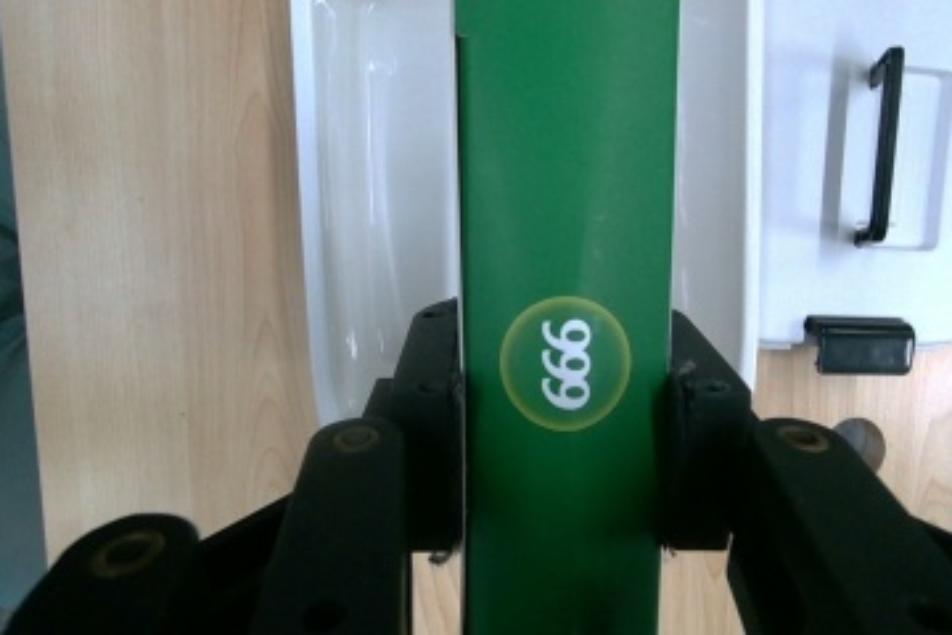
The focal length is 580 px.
What depth would a depth sensor at the camera report for the black latch seen at (868,345)?
A) 49 cm
B) 34 cm
C) 102 cm
D) 71 cm
B)
What's the grasp width for the black latch seen at (868,345)?
A) 3 cm
B) 1 cm
C) 2 cm
A)
